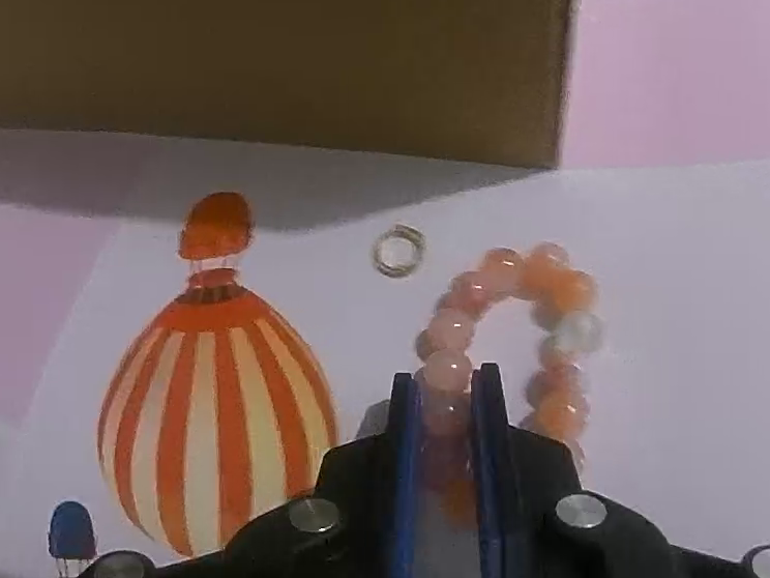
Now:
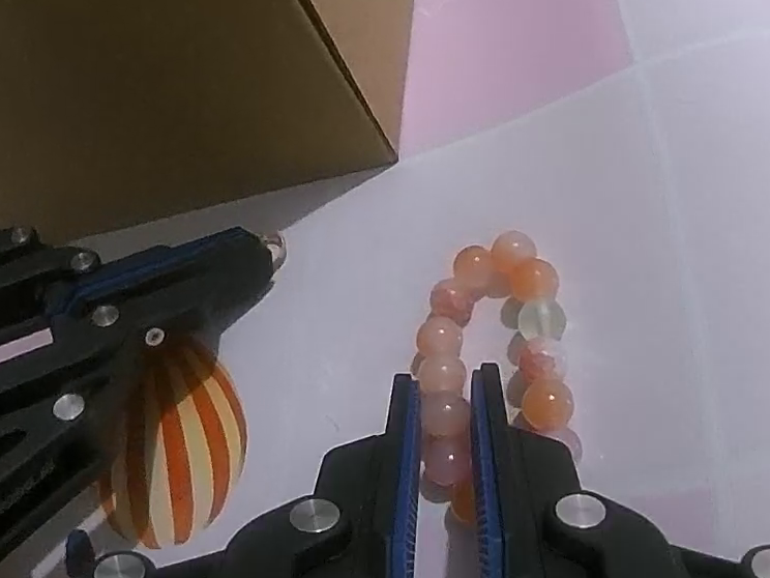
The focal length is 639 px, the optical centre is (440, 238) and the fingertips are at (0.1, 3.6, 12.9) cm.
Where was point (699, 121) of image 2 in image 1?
out of view
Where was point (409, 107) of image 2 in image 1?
[570, 113]
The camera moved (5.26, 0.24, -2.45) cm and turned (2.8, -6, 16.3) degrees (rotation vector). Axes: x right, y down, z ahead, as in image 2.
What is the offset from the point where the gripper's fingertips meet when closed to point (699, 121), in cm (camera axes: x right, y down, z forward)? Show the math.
In image 1: out of view, so can't triangulate
Depth ≈ 13.6 cm
Right of the camera ≈ 5.9 cm
Down from the camera ≈ -2.7 cm
Offset = (right, down, depth) - fingertips = (5.9, -2.7, 13.6) - (0.1, 3.6, 12.9) = (5.8, -6.3, 0.7) cm
Between the fingers? no
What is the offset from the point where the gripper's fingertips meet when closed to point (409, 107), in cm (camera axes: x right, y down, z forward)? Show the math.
In image 1: (570, 113)
Lens distortion: small
Without the rotation = (570, 113) rotated by (-2.8, 6, -16.3) degrees = (602, 101)
Parallax in x = 602 - 409 = 193 px
Pixels from centre = 602 - 440 = 162 px
Depth = (focal length · move right - pixels from centre · move ahead) / parallax = (639 · 5.26 - 162 · (-2.45)) / 193 = (3361.14 - (-396.9)) / 193 = 3758.04 / 193 = 19.5 cm
Right of the camera = (x - centre x) · depth / focal length = (409 - 440) · 19.5 / 639 = -0.9 cm
Down from the camera = (y - centre y) · depth / focal length = (107 - 238) · 19.5 / 639 = -4.0 cm
Offset = (right, down, depth) - fingertips = (-0.9, -4.0, 19.5) - (0.1, 3.6, 12.9) = (-1.0, -7.6, 6.6) cm
Between the fingers? no
